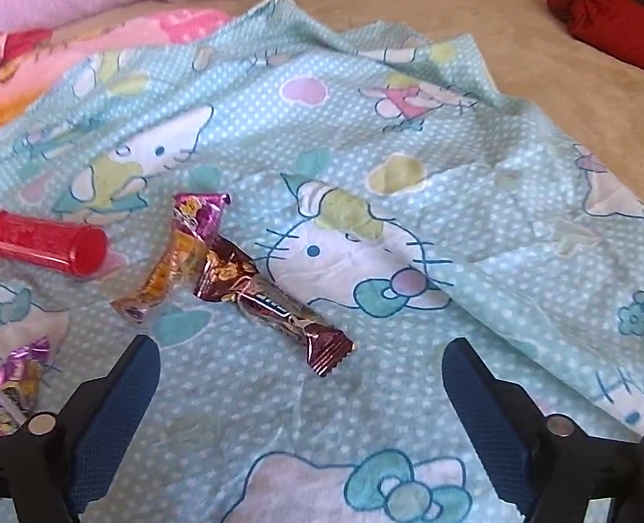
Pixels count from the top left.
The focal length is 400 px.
**Question:** Tell me the distance from the viewpoint to the point at [48, 116]. Answer in millimeters. Digits only.
**Answer:** 290

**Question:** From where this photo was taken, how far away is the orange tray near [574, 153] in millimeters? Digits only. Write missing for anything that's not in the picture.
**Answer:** missing

**Question:** The point at [101, 485] is how far from the red tube near [46, 242] in millimeters? Digits only. Write missing for anything that's not in the picture.
**Answer:** 175

**Question:** Give the pixel coordinates of an orange wrapper. Write missing for anything that's not in the picture.
**Answer:** [175, 265]

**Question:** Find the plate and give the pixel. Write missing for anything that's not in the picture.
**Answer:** missing

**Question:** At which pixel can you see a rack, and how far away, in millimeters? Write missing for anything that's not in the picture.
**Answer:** missing

**Question:** Where in the image can you see a brown wrapper? Write missing for anything that's not in the picture.
**Answer:** [279, 305]

